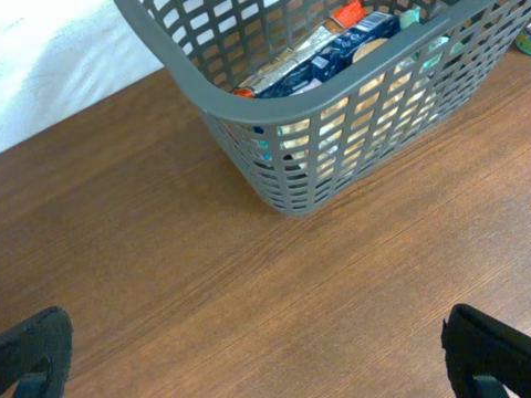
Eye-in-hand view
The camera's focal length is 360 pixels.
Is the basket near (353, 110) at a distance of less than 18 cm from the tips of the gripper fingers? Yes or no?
no
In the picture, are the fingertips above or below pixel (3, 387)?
above
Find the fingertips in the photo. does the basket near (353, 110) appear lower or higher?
higher
